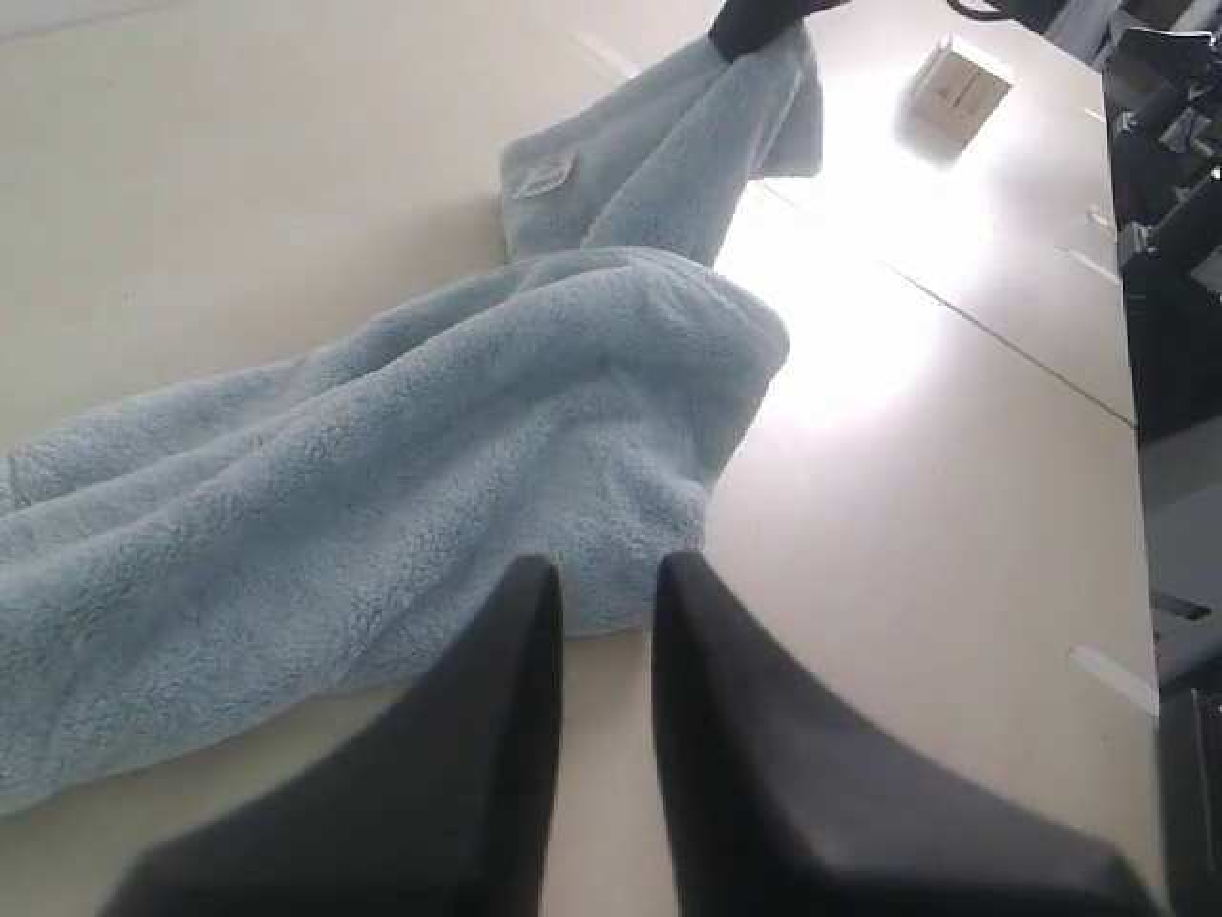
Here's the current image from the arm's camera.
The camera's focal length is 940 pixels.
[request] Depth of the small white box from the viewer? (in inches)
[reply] That's 41.0 inches.
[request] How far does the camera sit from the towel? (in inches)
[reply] 12.2 inches or so.
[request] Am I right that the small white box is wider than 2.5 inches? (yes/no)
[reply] yes
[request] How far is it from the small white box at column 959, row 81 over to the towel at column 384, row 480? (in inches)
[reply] approx 37.3 inches
